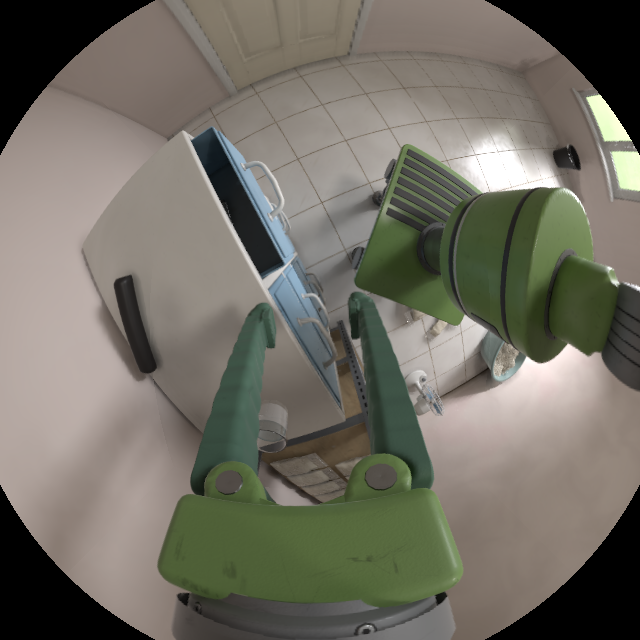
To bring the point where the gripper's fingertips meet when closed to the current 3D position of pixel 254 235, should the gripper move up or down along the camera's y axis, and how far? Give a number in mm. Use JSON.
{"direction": "up", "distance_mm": 213}

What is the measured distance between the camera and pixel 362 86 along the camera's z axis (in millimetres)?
764

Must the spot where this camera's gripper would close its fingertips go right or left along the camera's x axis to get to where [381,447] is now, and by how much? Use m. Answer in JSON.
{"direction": "right", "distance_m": 0.030}

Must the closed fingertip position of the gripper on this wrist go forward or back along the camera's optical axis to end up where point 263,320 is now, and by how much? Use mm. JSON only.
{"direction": "back", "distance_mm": 38}

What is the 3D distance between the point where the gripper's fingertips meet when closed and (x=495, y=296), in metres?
0.310

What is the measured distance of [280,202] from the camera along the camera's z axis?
371 millimetres

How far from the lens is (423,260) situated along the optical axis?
69.0 centimetres

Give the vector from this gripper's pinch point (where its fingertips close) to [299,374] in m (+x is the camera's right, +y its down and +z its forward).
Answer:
(-0.031, 0.112, 0.186)

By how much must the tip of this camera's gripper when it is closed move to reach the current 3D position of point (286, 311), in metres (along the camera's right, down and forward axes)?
(-0.055, -0.012, 0.177)

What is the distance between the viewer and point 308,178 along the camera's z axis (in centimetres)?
101.8

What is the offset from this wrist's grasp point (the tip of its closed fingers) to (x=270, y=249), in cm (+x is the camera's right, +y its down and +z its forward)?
(-11.8, -17.7, 29.3)

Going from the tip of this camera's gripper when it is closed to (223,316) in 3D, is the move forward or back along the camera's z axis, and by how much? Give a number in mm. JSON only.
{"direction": "forward", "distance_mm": 136}

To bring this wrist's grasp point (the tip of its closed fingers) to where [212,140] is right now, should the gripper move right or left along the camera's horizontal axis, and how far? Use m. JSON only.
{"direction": "left", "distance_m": 0.212}

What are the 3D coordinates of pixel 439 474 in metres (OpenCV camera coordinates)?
(0.815, 1.054, 1.055)

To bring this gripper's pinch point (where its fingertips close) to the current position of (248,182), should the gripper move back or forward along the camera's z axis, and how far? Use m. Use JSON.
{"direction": "forward", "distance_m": 0.097}

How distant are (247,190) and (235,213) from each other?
20.0 cm

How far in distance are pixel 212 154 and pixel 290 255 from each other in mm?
317

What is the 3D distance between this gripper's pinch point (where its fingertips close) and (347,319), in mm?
1112

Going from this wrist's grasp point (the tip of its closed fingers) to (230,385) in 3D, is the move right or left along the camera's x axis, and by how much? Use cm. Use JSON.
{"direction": "left", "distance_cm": 3.8}

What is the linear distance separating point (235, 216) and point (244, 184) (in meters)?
0.198
